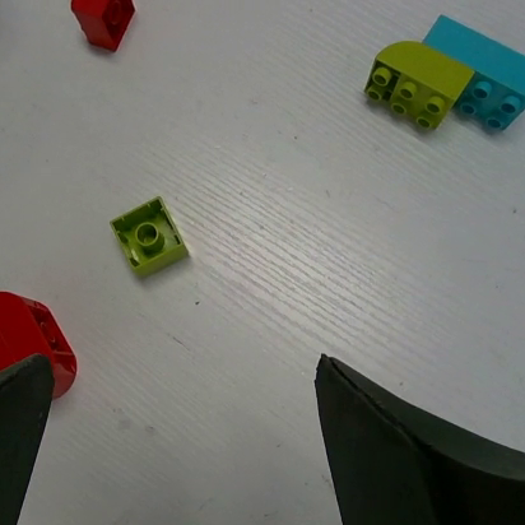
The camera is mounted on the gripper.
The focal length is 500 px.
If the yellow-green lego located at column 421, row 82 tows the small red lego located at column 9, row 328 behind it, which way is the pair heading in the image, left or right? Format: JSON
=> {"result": "right"}
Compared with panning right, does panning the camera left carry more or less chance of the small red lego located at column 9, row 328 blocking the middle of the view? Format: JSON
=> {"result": "more"}
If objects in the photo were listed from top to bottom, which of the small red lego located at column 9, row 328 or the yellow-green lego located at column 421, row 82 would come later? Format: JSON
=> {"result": "the small red lego"}
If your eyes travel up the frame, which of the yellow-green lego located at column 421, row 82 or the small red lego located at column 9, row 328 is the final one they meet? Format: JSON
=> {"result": "the yellow-green lego"}
